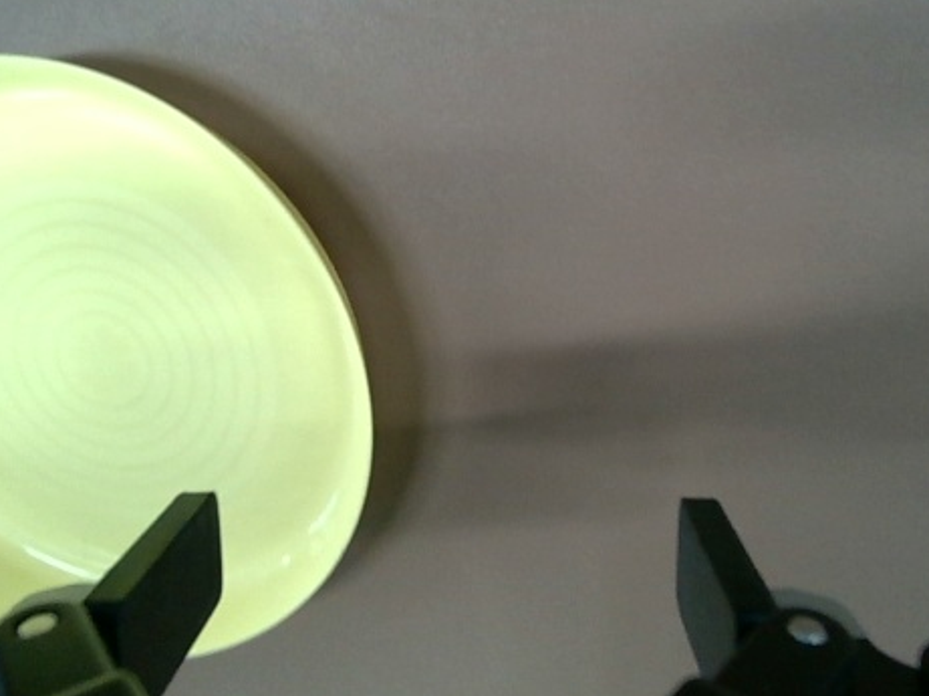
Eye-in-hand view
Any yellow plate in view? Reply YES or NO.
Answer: YES
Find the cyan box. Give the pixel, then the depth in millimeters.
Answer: I can't find the cyan box in this picture.
